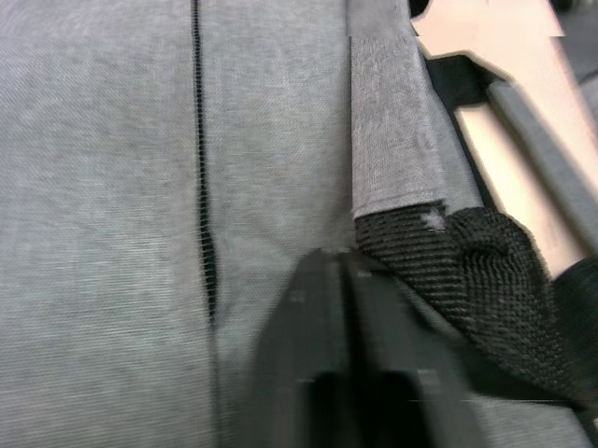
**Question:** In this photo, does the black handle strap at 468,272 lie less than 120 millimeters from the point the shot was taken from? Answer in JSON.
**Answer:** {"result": true}

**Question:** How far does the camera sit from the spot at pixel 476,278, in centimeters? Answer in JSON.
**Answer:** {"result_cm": 8}

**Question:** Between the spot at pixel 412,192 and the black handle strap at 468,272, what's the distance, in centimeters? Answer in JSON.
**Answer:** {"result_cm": 2}

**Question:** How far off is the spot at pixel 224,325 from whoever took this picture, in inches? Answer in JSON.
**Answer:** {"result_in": 3}

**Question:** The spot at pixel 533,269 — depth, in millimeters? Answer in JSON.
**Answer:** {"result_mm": 84}

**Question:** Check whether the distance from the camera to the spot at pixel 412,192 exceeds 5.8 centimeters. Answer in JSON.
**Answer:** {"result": true}

